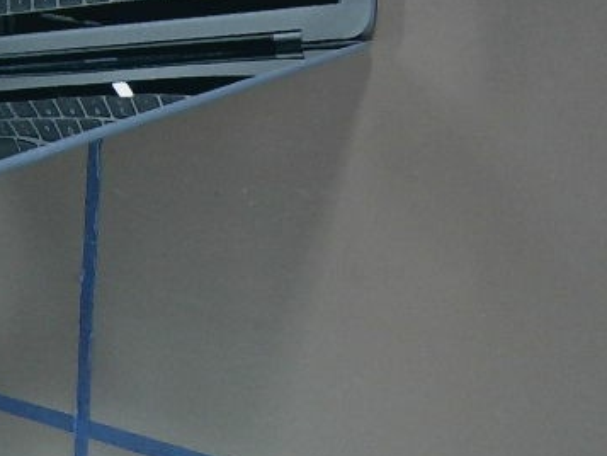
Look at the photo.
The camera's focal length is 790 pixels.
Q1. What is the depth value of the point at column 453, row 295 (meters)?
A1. It's roughly 0.328 m from the lens.

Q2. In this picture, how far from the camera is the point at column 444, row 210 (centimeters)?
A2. It's roughly 32.8 cm from the lens.

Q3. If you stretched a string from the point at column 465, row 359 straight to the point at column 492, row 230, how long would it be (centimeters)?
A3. Just about 5.6 cm.

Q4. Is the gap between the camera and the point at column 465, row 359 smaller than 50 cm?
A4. Yes.

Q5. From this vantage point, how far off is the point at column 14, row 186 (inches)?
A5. I'd say 18.2 in.

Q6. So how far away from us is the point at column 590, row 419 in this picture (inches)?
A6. Maybe 11.8 in.

